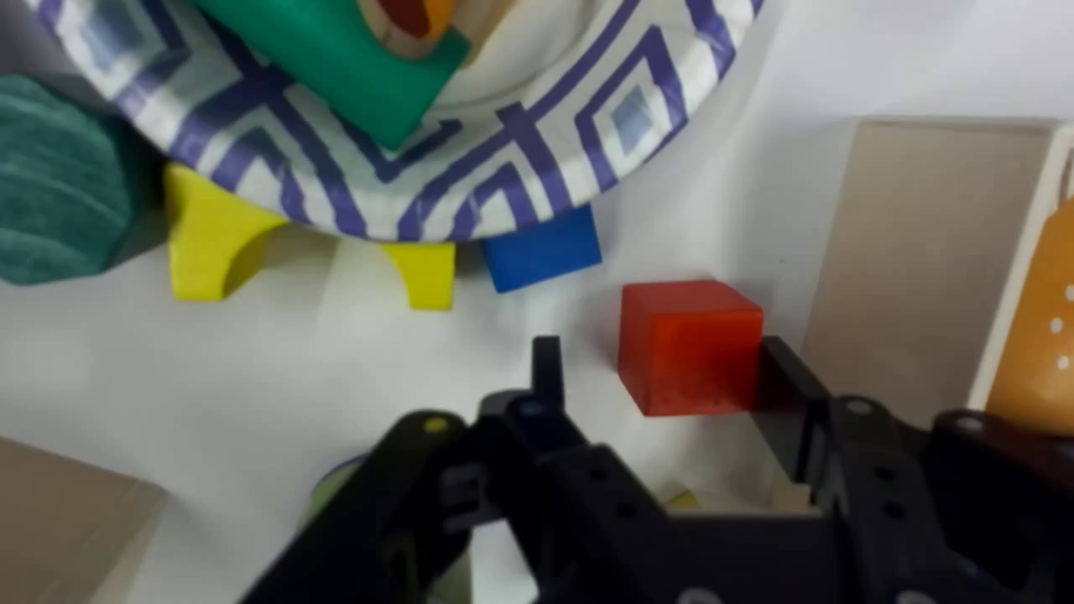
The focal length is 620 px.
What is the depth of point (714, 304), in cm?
16.2
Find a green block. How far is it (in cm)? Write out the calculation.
Position in the image: (72, 179)
Opposite edges: (83, 106), (83, 276)
Apparent span = 276 - 106 = 170 px
True span: about 3.2 cm
Depth = focal length * true span / apparent span = 620 * 3.2 / 170 = 11.7 cm
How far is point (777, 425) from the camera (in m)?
0.147
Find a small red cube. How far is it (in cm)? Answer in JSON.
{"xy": [689, 357], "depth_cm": 15.9}
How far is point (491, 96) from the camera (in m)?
0.158
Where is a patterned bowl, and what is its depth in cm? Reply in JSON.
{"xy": [538, 168], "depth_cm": 13.4}
